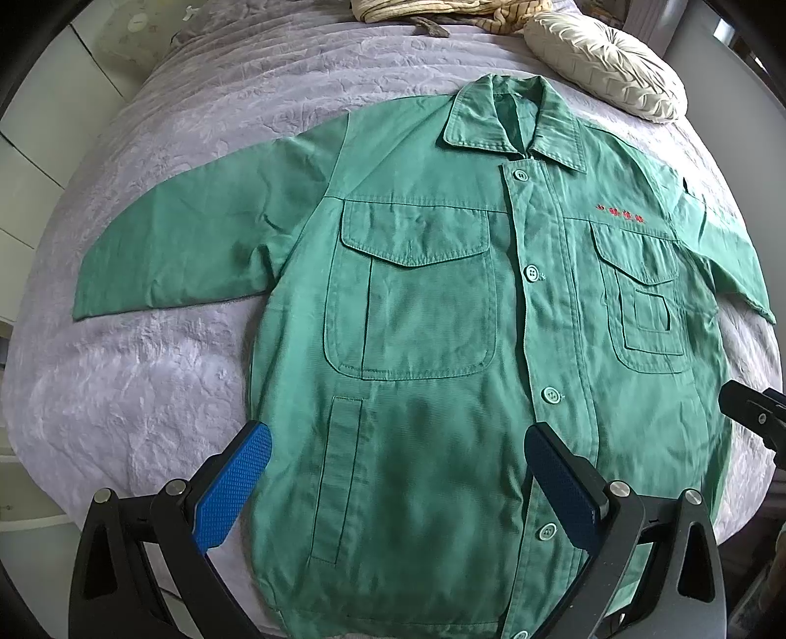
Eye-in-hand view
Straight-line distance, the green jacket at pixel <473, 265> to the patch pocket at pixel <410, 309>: seven centimetres.
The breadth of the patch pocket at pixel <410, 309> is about fourteen centimetres.
